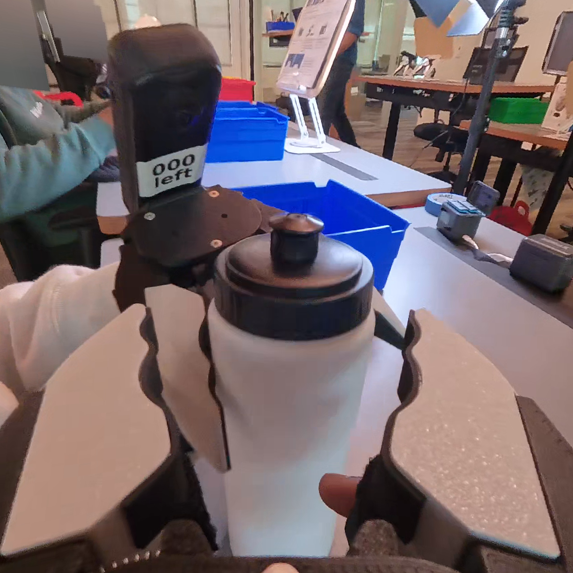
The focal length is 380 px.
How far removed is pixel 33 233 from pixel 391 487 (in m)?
1.082

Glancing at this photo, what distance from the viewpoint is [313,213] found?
0.666 meters

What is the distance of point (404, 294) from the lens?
543 mm

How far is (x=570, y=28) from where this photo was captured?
100.60 inches

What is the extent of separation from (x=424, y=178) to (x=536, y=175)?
1.774 meters

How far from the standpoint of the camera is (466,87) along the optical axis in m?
2.235

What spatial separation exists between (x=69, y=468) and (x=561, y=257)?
632mm

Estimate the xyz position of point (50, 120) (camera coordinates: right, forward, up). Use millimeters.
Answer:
(-524, 875, 359)

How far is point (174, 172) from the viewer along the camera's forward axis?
210 millimetres

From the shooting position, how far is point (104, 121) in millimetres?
833

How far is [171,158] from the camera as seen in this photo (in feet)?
0.651

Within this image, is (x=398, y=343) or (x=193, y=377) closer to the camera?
(x=193, y=377)

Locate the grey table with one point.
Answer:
[521,389]

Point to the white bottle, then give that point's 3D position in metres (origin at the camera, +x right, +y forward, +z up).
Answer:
(282, 423), at (-0.001, 0.144, -0.056)

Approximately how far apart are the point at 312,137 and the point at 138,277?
4.132 ft

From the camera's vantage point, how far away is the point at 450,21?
2.537 metres

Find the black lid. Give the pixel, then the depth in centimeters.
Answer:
(295, 282), 12.8 centimeters

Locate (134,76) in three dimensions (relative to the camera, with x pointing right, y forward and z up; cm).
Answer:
(-5.7, 15.1, 7.7)
